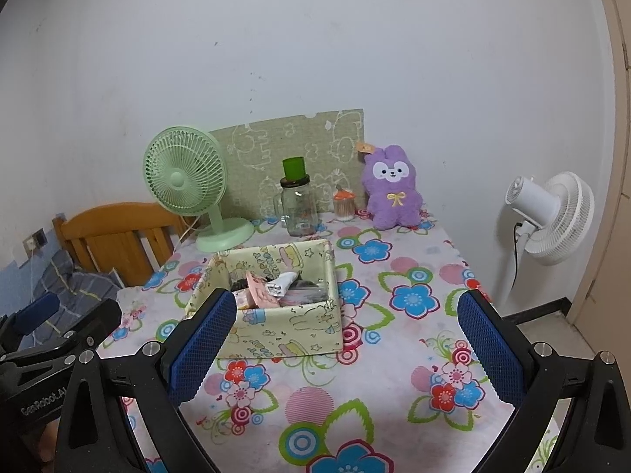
Input: Mirror this picture across its horizontal midline: is the white floor fan at (557, 210) now right or left of centre?
Output: right
Input: If a robot correctly reported which side of the green desk fan at (185, 173) the purple plush bunny is on, what did it report, right or left?
Output: right
Input: If someone said the purple plush bunny is to the right of the green desk fan at (185, 173) in this photo, would they be wrong?
Output: no
Input: Between saying the white floor fan at (557, 210) is on the photo's right and saying it is on the photo's left, which is the mistake, the first or the second?
Output: the second
